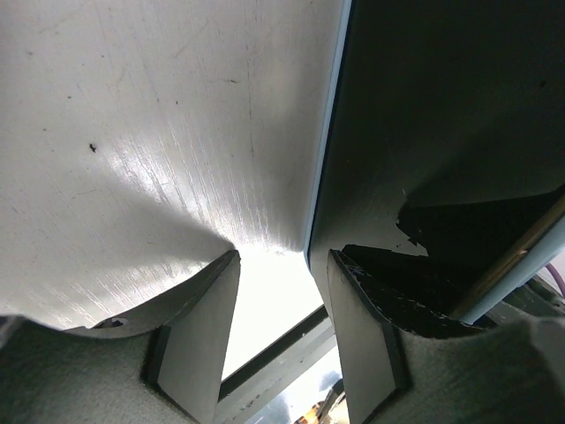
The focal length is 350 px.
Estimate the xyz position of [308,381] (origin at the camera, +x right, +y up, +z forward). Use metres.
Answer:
(0.034, -0.229, 0.489)

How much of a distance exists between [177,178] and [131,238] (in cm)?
2.4

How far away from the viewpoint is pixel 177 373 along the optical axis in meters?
0.072

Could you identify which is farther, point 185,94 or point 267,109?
point 267,109

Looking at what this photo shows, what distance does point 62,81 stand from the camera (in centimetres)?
6.7

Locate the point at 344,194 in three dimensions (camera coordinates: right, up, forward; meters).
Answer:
(0.024, 0.011, 0.140)

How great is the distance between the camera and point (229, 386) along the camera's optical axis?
27.3 cm

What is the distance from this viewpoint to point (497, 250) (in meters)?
0.091

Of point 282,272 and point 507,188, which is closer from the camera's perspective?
point 507,188

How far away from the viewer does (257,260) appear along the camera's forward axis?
169 millimetres

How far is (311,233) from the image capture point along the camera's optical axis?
0.599ft

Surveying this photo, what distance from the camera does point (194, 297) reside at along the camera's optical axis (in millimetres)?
92

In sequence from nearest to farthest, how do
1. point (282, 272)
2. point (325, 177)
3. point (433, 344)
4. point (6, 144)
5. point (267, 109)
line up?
point (433, 344), point (6, 144), point (267, 109), point (325, 177), point (282, 272)

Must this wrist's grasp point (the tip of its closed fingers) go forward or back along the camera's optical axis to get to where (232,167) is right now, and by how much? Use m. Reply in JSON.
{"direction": "back", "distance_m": 0.034}

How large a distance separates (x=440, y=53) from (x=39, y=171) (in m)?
0.098

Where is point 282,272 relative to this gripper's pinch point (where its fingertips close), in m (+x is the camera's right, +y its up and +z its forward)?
(0.001, -0.013, 0.050)

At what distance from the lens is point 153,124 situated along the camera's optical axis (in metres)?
0.086

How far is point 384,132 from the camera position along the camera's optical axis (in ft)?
0.355

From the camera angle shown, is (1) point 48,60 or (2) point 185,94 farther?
(2) point 185,94

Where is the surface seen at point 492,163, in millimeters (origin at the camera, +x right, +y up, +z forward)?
(51, 14, 83)

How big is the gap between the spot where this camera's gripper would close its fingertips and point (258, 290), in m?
0.051

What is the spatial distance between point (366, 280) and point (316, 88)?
66mm

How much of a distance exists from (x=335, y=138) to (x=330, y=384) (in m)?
0.684

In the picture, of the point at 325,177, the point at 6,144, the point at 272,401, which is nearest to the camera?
the point at 6,144

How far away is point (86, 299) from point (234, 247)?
5.9cm

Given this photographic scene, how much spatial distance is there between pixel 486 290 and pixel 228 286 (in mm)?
88

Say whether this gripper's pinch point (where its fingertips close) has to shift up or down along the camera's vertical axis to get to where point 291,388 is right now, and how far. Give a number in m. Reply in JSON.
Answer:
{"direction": "down", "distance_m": 0.196}
